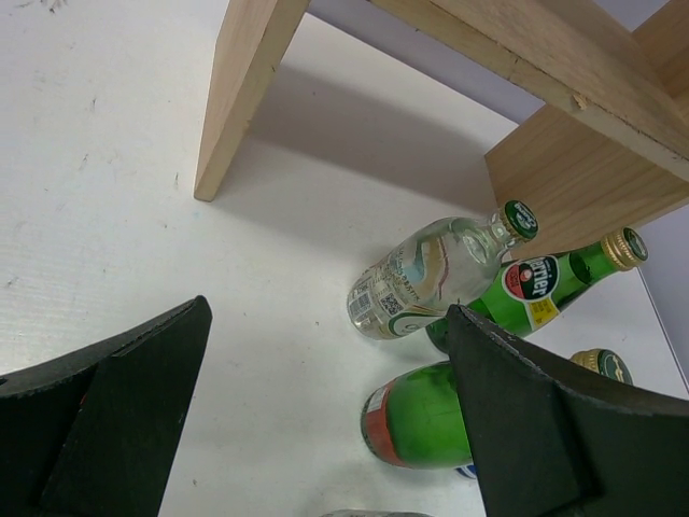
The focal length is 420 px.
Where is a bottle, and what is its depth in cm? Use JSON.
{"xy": [446, 264], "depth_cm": 27.8}
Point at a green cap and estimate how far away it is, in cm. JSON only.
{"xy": [520, 221], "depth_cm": 25.0}
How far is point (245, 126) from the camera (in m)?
0.272
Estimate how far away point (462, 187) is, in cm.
53.9
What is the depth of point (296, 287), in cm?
35.2
